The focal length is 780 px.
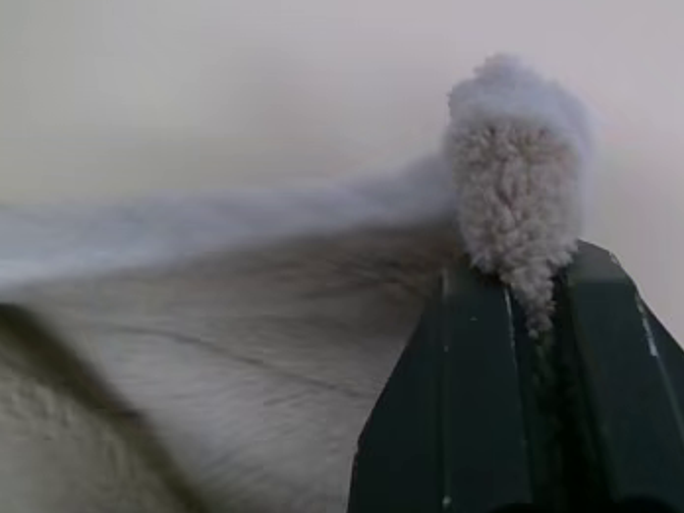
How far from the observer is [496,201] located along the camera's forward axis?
7.7cm

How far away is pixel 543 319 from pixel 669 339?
0.040 feet

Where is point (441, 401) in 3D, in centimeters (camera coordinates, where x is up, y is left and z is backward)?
(-1.2, -0.8, -6.5)

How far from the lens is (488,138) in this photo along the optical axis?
78 millimetres

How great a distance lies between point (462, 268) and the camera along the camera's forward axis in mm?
77

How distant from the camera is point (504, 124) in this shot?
0.078 m

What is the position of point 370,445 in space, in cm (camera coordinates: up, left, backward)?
(-1.6, -0.3, -6.6)

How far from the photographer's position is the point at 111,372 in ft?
0.342

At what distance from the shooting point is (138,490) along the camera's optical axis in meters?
0.101

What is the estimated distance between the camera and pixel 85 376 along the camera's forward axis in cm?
10.5

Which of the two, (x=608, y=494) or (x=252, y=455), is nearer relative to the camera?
(x=608, y=494)

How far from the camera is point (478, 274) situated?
76 mm

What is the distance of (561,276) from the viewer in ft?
0.242

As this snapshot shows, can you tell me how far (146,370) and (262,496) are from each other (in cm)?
2.2

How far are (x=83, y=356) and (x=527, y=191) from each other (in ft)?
0.202

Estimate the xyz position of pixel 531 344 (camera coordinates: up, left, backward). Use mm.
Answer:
(-8, -18, -73)

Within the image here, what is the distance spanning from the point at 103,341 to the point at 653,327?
0.226ft
